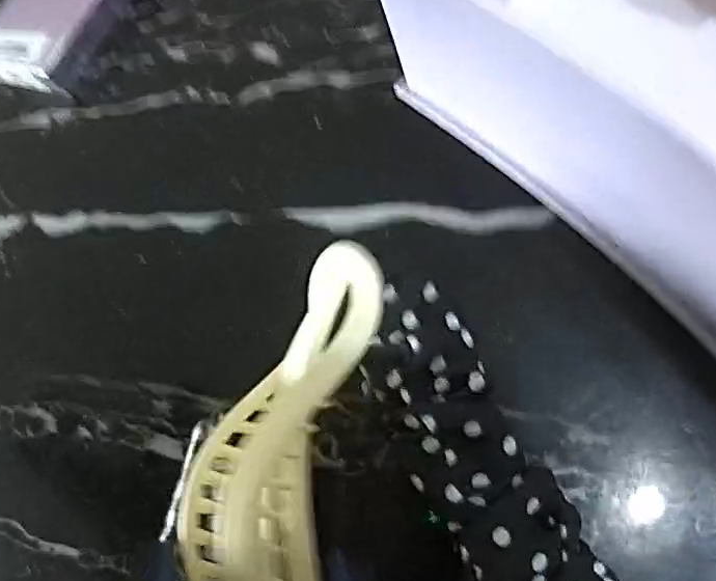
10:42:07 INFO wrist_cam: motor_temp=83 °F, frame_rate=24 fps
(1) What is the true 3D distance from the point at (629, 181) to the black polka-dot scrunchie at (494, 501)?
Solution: 6.3 cm
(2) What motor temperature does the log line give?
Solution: The motor temperature is 83 °F.
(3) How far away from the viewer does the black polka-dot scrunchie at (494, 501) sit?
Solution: 10.8 cm
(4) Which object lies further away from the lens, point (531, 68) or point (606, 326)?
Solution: Point (606, 326)
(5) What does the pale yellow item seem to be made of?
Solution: It seems to be made of plastic.
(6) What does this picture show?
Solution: A pale yellow claw-style hair clip and a black fabric item with white dots lie on a dark, marble-look surface.
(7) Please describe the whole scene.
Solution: A shiny black surface with white and grey veins fills most of the view. A pale yellow hair clip and a gathered black cloth with white dots are near the bottom, and a bright light is reflected at the lower right. Part of a large whitish object is at the upper right, and a pinkish box-like item is in the upper left corner.
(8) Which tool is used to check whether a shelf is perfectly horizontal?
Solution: A spirit level
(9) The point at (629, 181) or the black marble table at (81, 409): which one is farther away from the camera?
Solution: The black marble table
